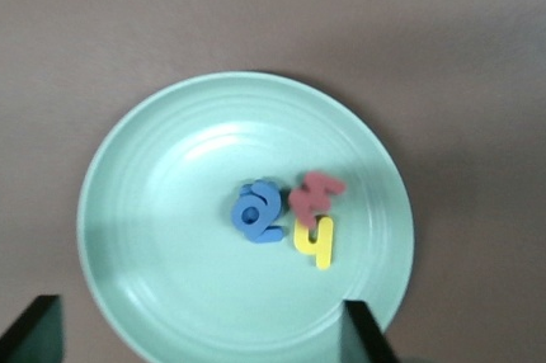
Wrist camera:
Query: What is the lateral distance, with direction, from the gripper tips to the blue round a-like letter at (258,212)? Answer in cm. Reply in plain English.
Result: From here, 2.5 centimetres to the right.
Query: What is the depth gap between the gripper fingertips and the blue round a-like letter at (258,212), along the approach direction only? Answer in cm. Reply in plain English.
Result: It's 13.7 centimetres.
